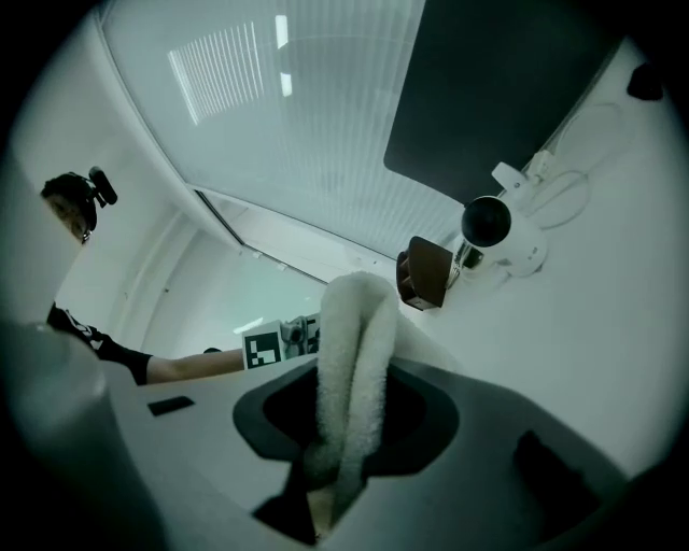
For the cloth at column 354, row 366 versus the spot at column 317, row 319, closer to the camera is the cloth at column 354, row 366.
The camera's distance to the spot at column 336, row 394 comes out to 8 cm.
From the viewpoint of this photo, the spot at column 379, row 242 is 63 cm away.
